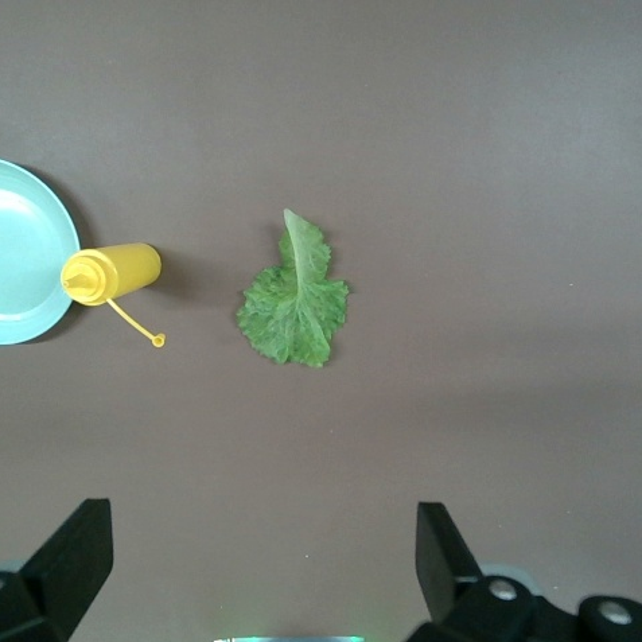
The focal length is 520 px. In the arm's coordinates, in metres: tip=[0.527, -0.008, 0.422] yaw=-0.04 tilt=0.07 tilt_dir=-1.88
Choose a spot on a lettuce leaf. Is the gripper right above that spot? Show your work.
Lettuce leaf: at (290, 316)
Spot straight below the gripper: (296, 311)
Gap right in the image ≈ -0.008 m
Gap up in the image ≈ -0.006 m
Image right, in the arm's axes = (cos(yaw), sin(yaw)) = (cos(-0.04), sin(-0.04)) = (0.999, -0.040)
Image up, in the arm's axes = (-sin(yaw), cos(yaw)) = (0.040, 0.999)
Move = gap right × image right + gap up × image up = -0.008 × (0.999, -0.040) + (-0.006) × (0.040, 0.999) = (-0.008, -0.006) m
Target = tip + move = (0.527, -0.008) + (-0.008, -0.006) = (0.519, -0.014) m
Length of the move = √((-0.008)² + (-0.006)²) = 0.010 m
Lined up (within 0.02 m)? 0.010 < 0.02, so yes
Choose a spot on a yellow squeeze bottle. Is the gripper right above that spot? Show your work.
Yellow squeeze bottle: at (98, 276)
Spot straight below the gripper: (296, 311)
Gap right in the image ≈ -0.159 m
Gap up in the image ≈ 0.052 m
Image right, in the arm's axes = (cos(yaw), sin(yaw)) = (cos(-0.04), sin(-0.04)) = (0.999, -0.040)
Image up, in the arm's axes = (-sin(yaw), cos(yaw)) = (0.040, 0.999)
Move = gap right × image right + gap up × image up = -0.159 × (0.999, -0.040) + 0.052 × (0.040, 0.999) = (-0.157, 0.058) m
Target = tip + move = (0.527, -0.008) + (-0.157, 0.058) = (0.370, 0.050) m
Length of the move = √((-0.157)² + 0.058²) = 0.167 m
Lined up (within 0.02 m)? 0.167 ≥ 0.02, so no
